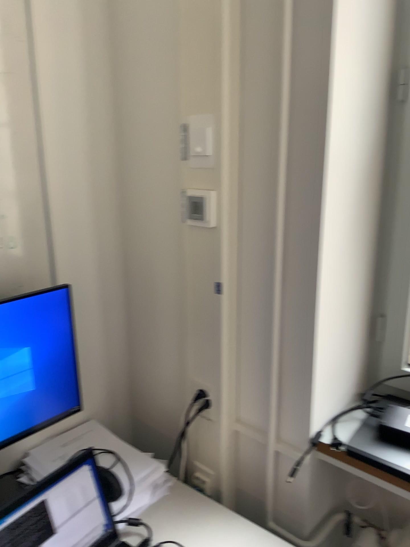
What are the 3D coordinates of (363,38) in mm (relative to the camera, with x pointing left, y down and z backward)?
(-333, -479, -949)

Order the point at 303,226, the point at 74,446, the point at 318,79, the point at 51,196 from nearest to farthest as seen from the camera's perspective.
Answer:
the point at 318,79
the point at 303,226
the point at 51,196
the point at 74,446

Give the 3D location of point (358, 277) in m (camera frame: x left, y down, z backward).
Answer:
(-0.39, 0.03, -1.13)

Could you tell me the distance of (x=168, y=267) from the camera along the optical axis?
1.29 m

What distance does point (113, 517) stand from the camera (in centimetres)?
104

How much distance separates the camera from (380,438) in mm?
1032

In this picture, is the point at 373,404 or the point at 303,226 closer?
the point at 303,226

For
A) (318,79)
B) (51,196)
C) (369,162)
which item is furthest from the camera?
(51,196)

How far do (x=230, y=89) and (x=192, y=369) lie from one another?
704 millimetres

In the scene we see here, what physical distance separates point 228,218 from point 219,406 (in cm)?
48

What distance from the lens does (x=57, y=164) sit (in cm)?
118

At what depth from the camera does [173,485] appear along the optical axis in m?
1.18

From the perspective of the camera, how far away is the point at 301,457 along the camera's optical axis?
109 centimetres

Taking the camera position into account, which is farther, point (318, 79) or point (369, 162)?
point (369, 162)

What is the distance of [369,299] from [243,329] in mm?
353

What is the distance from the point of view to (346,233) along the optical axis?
3.40ft

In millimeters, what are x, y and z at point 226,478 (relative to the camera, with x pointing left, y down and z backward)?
(-60, 568, -1220)

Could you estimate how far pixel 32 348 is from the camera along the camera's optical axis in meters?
1.02

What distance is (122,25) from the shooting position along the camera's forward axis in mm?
1229

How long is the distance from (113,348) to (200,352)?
387 millimetres

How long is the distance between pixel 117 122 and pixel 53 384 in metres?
0.74

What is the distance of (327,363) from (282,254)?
0.92 ft

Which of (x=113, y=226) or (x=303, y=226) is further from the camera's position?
(x=113, y=226)
